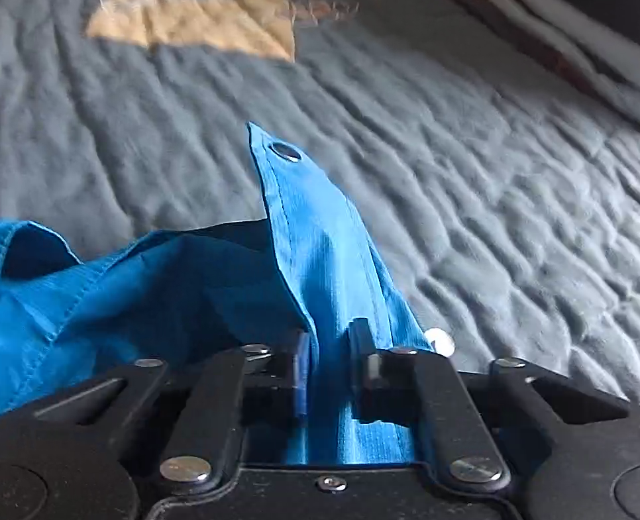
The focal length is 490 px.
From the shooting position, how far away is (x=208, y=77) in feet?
1.140

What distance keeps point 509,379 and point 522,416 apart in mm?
14

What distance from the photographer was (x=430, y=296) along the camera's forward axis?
0.887ft

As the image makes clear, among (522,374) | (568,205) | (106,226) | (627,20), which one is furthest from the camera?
(627,20)

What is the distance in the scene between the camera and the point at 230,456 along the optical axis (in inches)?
2.63

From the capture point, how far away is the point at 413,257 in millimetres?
285

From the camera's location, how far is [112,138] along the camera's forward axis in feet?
0.939

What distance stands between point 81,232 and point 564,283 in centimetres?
29.3

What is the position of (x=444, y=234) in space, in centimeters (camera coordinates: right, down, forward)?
(7.8, -1.5, 30.1)

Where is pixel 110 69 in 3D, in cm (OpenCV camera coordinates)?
(-16.1, -14.2, 33.1)

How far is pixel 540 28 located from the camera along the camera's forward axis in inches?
19.15

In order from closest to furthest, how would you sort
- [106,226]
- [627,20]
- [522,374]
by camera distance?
[522,374]
[106,226]
[627,20]

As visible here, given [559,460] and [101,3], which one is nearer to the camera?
[559,460]

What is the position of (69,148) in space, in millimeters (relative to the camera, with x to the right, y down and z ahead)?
(-157, -66, 272)

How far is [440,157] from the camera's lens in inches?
13.61

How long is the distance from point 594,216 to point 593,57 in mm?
238

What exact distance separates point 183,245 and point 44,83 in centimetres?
22.6

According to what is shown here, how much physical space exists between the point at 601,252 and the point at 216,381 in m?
0.324

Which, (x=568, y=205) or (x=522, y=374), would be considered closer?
(x=522, y=374)

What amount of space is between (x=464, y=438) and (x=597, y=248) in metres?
0.313

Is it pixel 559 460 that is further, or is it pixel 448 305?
pixel 448 305

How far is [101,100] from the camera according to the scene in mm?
306

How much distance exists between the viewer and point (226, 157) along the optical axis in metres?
0.299
